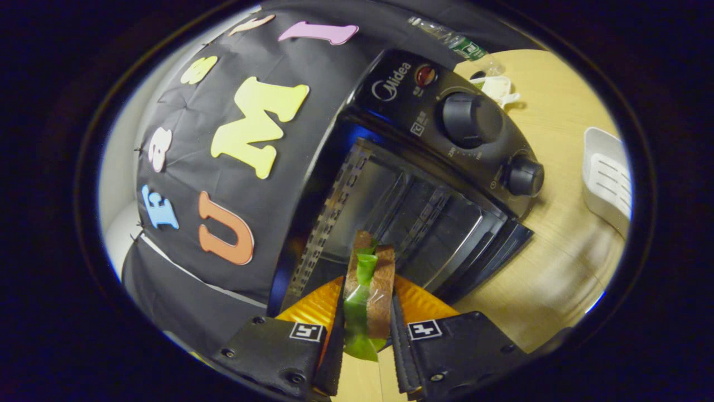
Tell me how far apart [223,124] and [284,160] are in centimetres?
29.0

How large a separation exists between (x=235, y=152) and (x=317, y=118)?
11.65 inches

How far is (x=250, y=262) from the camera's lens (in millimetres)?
659

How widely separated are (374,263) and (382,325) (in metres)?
0.049

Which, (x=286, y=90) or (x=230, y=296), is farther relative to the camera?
(x=230, y=296)

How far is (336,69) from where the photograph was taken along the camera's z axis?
38.6cm

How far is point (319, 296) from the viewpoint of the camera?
0.344 feet

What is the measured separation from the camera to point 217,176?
0.483 metres

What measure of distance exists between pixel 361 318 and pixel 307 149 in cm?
50.6

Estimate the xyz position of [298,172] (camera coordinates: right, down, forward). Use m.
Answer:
(-0.185, -0.112, 0.521)

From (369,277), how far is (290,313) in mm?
60

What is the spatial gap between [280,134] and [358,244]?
1.602 ft

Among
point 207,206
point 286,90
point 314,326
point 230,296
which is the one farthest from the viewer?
point 230,296

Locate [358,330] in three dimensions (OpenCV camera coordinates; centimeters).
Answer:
(0.0, 8.9, 8.7)

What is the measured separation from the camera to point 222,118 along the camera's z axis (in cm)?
40.5

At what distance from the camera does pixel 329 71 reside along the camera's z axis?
38.9cm

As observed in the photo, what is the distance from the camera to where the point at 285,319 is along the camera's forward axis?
72 millimetres

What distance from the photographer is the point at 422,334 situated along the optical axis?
0.180 feet

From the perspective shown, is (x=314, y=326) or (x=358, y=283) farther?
(x=358, y=283)

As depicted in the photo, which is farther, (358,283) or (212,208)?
(212,208)

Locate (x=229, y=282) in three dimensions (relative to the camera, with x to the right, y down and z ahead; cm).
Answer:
(-71.7, 49.2, 71.1)

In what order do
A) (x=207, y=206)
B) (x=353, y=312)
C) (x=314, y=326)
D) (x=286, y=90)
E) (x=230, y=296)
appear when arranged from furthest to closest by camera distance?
1. (x=230, y=296)
2. (x=207, y=206)
3. (x=286, y=90)
4. (x=353, y=312)
5. (x=314, y=326)

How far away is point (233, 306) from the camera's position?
0.646m
